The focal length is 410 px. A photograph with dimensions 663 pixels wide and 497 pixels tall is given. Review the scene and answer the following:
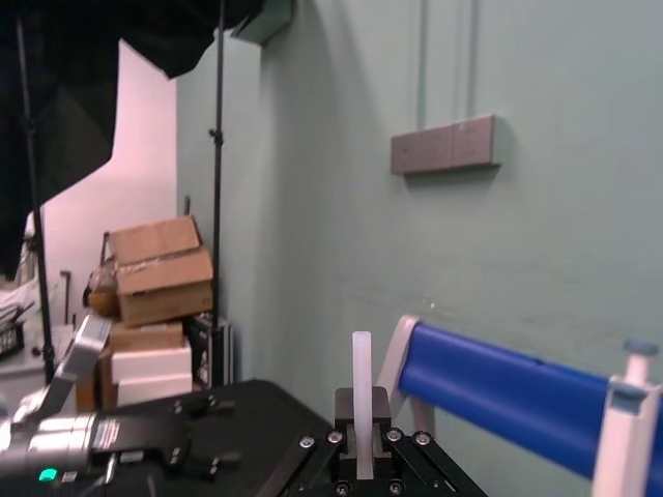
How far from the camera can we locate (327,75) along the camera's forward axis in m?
1.171

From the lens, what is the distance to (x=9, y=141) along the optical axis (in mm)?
1041

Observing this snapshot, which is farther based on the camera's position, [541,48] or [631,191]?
[541,48]

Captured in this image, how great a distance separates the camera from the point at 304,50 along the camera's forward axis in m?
1.270

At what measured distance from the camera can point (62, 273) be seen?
2.270 meters

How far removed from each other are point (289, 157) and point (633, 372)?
4.044 ft

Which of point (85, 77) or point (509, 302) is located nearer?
point (509, 302)

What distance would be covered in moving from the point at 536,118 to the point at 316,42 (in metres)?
0.774

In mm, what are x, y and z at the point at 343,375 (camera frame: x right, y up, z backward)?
(22, -342, -1160)

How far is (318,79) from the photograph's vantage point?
121.2 centimetres

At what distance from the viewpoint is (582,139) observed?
63.1cm

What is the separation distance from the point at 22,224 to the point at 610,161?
1347 mm

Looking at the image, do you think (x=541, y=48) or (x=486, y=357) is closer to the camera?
(x=486, y=357)

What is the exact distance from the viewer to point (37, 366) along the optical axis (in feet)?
3.570

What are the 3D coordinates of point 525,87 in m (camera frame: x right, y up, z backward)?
(0.329, 0.291, -0.702)

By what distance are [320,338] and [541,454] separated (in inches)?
38.46

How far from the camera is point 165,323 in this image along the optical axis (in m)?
1.809

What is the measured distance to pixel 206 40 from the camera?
116.3cm

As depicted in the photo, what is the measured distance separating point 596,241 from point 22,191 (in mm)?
1319

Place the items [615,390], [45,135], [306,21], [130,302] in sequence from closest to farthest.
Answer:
[615,390], [45,135], [306,21], [130,302]

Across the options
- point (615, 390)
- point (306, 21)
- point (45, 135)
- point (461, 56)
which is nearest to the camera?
point (615, 390)

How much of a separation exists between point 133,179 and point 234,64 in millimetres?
1092

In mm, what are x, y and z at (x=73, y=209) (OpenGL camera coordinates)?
(-1469, 255, -2263)
